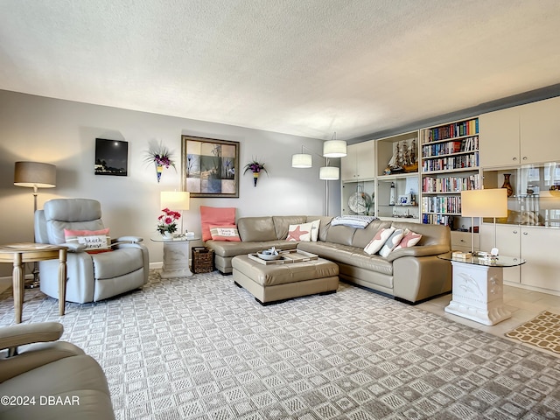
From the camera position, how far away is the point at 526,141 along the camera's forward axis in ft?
11.9

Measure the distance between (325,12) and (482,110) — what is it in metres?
3.50

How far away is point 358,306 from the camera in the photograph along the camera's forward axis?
119 inches

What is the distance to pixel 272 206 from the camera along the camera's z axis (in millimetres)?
5898

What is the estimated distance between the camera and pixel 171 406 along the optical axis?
1527 mm

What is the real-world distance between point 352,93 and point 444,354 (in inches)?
121

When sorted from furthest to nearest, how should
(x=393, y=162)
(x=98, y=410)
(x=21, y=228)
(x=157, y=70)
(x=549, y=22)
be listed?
(x=393, y=162), (x=21, y=228), (x=157, y=70), (x=549, y=22), (x=98, y=410)

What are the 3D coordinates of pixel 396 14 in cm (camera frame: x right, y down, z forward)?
(89, -148, 217)

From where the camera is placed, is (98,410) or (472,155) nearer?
(98,410)

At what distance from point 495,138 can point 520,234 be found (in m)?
1.32

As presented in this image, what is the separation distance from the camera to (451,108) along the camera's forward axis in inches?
171

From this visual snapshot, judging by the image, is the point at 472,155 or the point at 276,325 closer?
the point at 276,325

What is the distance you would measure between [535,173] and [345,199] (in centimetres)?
337

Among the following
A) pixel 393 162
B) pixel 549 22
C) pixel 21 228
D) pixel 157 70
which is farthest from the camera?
pixel 393 162

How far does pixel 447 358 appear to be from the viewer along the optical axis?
201cm

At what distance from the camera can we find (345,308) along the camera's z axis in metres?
2.98

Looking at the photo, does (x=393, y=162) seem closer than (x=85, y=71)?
No

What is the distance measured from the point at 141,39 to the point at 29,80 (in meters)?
2.06

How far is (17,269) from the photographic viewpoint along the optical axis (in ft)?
8.27

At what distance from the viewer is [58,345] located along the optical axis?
4.04ft

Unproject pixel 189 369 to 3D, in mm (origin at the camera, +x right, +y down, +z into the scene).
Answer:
(-591, 1043, 1866)

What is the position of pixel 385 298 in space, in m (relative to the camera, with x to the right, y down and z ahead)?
(1.21, 1.02, 3.29)

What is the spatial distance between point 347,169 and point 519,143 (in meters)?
3.09
